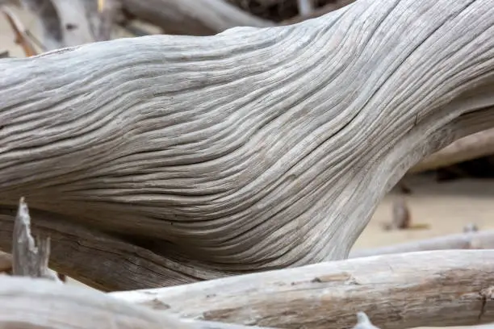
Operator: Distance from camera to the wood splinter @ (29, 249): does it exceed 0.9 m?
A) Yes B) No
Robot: A) Yes
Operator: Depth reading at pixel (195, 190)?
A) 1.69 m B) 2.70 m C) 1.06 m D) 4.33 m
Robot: A) 1.69 m
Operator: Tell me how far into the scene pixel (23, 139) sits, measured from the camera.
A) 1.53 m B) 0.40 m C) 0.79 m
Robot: A) 1.53 m
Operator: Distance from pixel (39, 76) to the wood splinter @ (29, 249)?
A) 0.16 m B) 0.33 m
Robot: B) 0.33 m
